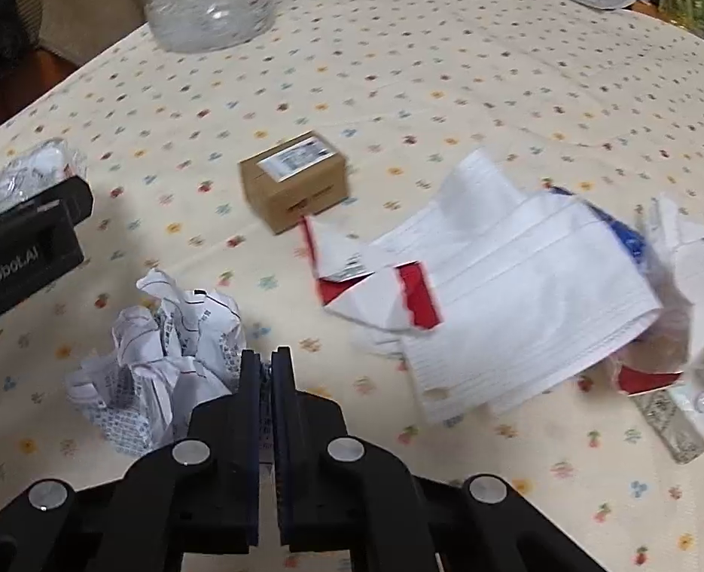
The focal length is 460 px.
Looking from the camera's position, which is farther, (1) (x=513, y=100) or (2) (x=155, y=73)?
(2) (x=155, y=73)

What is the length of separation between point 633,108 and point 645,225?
13.8cm

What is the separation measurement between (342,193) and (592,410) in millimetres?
158

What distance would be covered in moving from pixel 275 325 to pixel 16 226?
11.8 cm

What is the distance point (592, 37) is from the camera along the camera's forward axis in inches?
14.88

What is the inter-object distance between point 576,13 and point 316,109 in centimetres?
36.7

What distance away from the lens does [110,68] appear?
34.1 cm

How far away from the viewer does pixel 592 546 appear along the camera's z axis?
0.454 feet

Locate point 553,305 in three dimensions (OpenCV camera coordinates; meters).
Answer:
(0.073, 0.008, 0.156)

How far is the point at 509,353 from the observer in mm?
158

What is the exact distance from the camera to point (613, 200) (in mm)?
240

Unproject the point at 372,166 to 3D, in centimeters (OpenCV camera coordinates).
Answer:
(1.3, -6.6, 25.4)

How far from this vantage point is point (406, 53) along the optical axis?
0.335 meters

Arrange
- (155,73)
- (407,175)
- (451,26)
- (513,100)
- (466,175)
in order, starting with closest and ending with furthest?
(466,175), (407,175), (513,100), (155,73), (451,26)

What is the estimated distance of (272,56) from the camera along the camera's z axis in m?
0.336

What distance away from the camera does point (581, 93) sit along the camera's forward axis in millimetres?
307

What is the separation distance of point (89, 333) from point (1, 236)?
0.110 meters

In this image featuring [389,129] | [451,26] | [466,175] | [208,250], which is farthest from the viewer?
[451,26]

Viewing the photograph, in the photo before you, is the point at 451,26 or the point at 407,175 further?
the point at 451,26

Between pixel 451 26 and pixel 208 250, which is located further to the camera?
pixel 451 26

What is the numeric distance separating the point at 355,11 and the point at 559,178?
0.896ft

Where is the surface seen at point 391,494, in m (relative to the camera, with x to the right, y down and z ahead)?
(0.008, 0.034, 0.072)

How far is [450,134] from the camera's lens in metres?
0.273
